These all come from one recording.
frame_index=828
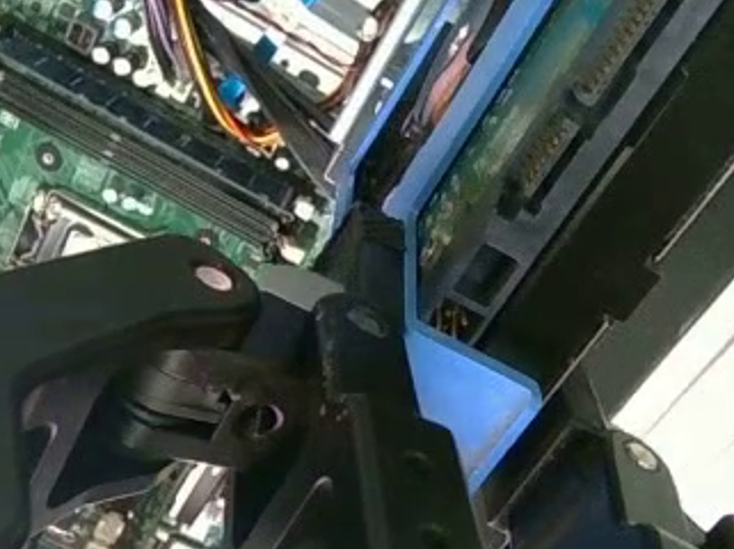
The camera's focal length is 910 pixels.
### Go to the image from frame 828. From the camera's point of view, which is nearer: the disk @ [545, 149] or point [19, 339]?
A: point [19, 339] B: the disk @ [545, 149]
A

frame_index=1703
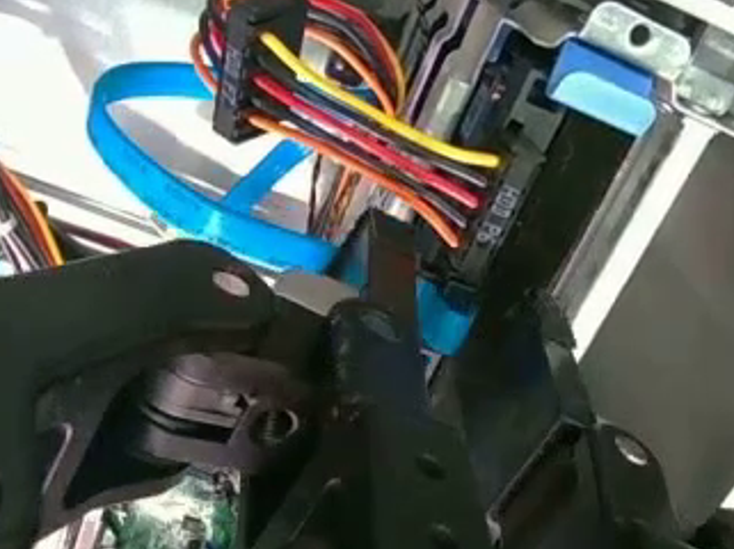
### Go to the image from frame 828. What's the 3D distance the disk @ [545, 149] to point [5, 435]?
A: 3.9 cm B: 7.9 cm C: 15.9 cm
B

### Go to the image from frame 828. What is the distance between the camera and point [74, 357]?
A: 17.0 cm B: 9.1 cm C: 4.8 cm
B

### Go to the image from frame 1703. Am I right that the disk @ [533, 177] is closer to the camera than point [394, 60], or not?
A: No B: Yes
B

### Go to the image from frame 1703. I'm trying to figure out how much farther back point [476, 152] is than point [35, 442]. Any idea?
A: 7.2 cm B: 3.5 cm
A

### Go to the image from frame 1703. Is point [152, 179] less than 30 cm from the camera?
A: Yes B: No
A

